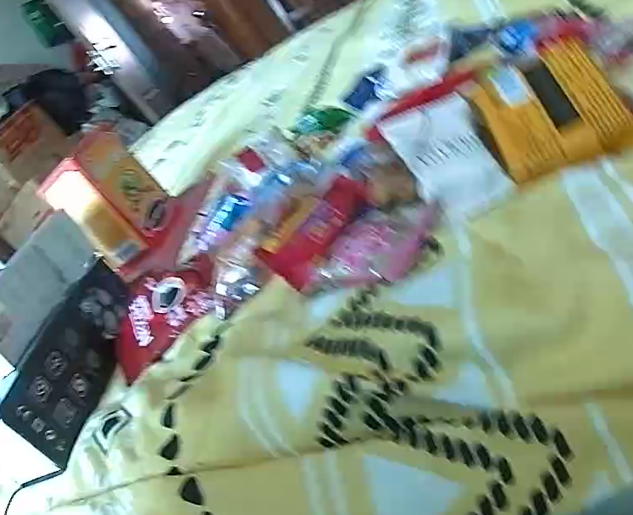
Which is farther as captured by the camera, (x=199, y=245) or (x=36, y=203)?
(x=36, y=203)

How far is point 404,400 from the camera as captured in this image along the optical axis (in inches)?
7.15

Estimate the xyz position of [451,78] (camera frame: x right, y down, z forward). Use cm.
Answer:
(9.2, -13.7, 36.6)

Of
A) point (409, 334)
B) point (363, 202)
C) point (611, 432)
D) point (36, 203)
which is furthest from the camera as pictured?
point (36, 203)

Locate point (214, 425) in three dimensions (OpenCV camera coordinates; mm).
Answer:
(-49, 75, 231)

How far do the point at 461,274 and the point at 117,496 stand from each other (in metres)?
0.238

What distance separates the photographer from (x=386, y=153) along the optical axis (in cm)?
34.1

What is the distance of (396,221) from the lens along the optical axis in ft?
0.880

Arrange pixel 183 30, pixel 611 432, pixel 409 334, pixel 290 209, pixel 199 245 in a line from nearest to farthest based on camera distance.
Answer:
pixel 611 432 < pixel 409 334 < pixel 290 209 < pixel 199 245 < pixel 183 30

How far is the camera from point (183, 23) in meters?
2.762

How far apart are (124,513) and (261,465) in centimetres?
12.7

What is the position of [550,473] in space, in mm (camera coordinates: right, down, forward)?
(72, 66, 139)

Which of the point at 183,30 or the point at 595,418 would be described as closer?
the point at 595,418

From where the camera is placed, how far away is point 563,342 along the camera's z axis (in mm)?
153

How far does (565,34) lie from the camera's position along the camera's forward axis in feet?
1.031

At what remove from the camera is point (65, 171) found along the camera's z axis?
496 millimetres

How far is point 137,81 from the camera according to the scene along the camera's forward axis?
241.8 cm

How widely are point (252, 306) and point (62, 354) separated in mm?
182

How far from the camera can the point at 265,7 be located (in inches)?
81.84

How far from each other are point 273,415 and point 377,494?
0.057m

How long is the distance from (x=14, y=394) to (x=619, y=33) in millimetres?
508

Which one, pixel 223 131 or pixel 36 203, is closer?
pixel 223 131

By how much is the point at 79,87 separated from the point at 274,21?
98.9 cm
